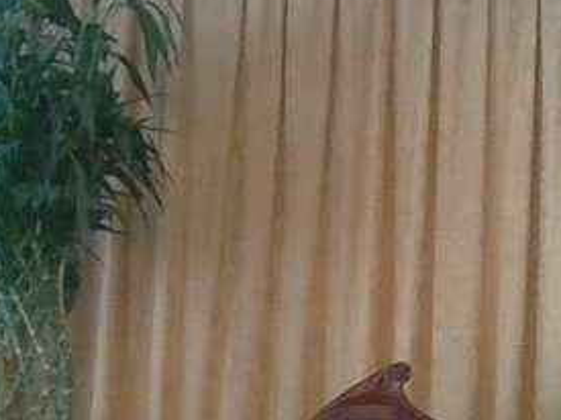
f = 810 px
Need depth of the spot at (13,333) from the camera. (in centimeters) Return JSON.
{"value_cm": 212.3}

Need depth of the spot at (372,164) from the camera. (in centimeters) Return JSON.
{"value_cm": 273.9}

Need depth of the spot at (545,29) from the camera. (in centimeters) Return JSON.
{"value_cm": 270.4}

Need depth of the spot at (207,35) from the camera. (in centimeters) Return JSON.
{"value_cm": 289.2}

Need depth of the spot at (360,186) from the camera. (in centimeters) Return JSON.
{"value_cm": 273.5}

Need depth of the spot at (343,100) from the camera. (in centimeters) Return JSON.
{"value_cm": 278.6}

